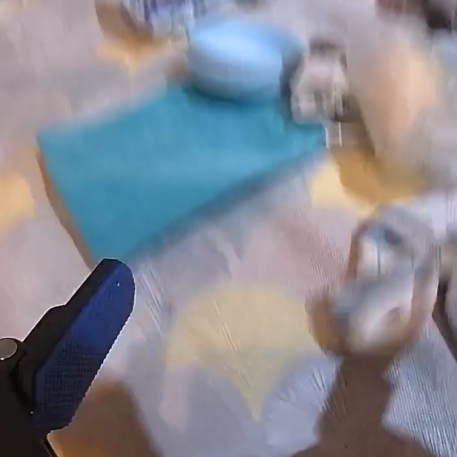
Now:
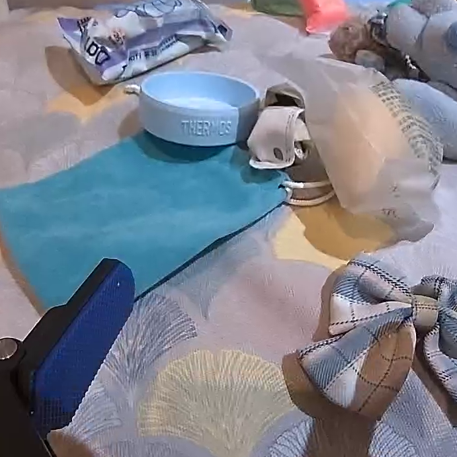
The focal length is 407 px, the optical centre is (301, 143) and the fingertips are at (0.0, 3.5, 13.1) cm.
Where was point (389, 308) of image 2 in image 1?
[414, 263]
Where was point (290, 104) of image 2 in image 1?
[333, 52]
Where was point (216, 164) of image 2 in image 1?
[259, 106]
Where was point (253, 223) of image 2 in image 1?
[291, 164]
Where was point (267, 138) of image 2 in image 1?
[309, 84]
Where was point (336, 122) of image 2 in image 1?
[375, 79]
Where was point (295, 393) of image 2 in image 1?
[317, 333]
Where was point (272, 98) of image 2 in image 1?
[316, 46]
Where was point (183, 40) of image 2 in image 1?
out of view
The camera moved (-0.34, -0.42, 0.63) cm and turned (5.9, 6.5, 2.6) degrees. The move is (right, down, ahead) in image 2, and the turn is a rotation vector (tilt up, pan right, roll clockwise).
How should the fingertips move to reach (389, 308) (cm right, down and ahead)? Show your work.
Same point in image 1: (414, 263)
Lens distortion: large, but it mostly cancels out here
Corrected for the turn = (414, 263) rotated by (-5.9, -6.5, -2.6) degrees = (375, 302)
Shift in x = 375 - 389 = -14 px
Pixels from centre = 375 - 301 = 74 px
Depth = (focal length * move right - pixels from centre * move ahead) / shift = (407 * (-0.34) - 74 * 0.63) / (-14) = (-138.38 - 46.62) / (-14) = -185 / (-14) = 13.2 cm
Right of the camera ≈ 3.1 cm
Down from the camera ≈ 5.8 cm
Offset = (right, down, depth) - fingertips = (3.1, 5.8, 13.2) - (0.0, 3.5, 13.1) = (3.1, 2.3, 0.1) cm
Between the fingers? no
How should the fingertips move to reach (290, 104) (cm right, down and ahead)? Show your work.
Same point in image 1: (333, 52)
Lens distortion: small
Corrected for the turn = (333, 52) rotated by (-5.9, -6.5, -2.6) degrees = (283, 95)
Shift in y = 95 - 104 = -9 px, too small to triangulate
Depth by eye ≈ 20.8 cm
Right of the camera = (x - centre x) * depth / focal length = (290 - 301) * 20.8 / 407 = -0.6 cm
Down from the camera = (y - centre y) * depth / focal length = (104 - 143) * 20.8 / 407 = -2.0 cm
Offset = (right, down, depth) - fingertips = (-0.6, -2.0, 20.8) - (0.0, 3.5, 13.1) = (-0.6, -5.5, 7.7) cm
Between the fingers? no
